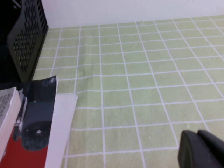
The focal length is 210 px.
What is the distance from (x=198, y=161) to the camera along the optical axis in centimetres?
8.2

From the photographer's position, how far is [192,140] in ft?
0.326

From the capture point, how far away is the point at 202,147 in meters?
0.093
